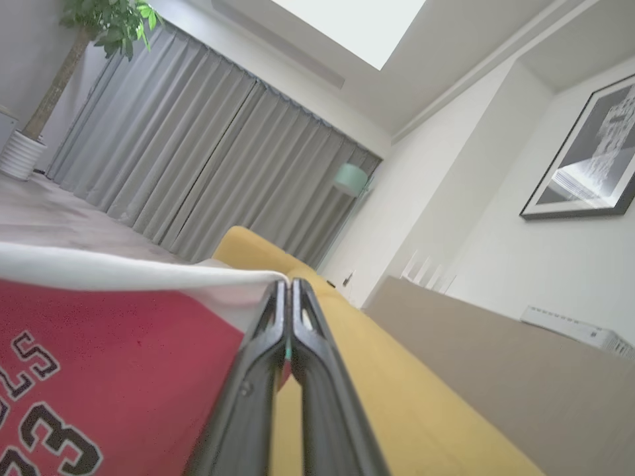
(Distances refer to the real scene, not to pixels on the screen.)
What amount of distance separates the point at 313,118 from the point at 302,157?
17.43 inches

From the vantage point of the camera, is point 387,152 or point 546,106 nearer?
point 546,106

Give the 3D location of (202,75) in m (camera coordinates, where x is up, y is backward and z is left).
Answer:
(1.738, -3.501, 1.233)

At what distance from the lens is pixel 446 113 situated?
248.1 cm

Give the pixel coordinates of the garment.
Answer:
(28,344)

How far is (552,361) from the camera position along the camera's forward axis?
65.4 centimetres

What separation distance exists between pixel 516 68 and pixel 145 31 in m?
3.38

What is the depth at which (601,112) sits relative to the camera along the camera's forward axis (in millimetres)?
1354

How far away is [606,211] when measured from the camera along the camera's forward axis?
1.08 m

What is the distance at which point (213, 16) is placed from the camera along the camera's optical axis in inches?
135.73

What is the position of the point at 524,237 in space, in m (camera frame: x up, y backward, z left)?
(0.001, -1.381, -0.824)

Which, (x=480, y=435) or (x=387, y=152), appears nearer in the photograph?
(x=480, y=435)

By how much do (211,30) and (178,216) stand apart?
6.444 ft

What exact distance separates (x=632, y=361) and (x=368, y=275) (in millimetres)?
1380

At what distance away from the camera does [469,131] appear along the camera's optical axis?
5.947ft

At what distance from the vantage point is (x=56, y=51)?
8.871 feet

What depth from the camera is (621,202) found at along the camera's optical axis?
41.17 inches

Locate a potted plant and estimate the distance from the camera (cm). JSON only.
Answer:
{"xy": [61, 79], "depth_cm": 260.5}
